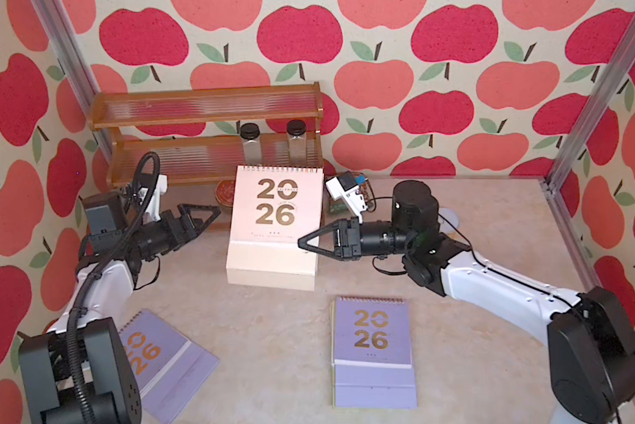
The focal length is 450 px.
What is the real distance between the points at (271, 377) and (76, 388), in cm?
50.4
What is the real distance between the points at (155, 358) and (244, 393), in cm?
19.4
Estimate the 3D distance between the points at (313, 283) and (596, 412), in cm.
41.4
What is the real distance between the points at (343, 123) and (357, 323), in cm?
51.4
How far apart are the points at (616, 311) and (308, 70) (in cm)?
77.6
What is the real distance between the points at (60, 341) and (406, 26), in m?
0.863
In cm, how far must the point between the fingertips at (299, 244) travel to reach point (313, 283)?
6.9
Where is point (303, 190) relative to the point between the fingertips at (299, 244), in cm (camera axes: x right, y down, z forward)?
0.7, -9.1, 1.4
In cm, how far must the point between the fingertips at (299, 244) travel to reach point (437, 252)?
22.4
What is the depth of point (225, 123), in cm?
112.8
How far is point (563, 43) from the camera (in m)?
0.971
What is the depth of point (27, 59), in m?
0.852
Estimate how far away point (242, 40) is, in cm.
97.6
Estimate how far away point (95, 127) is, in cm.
92.8
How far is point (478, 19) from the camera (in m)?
0.946
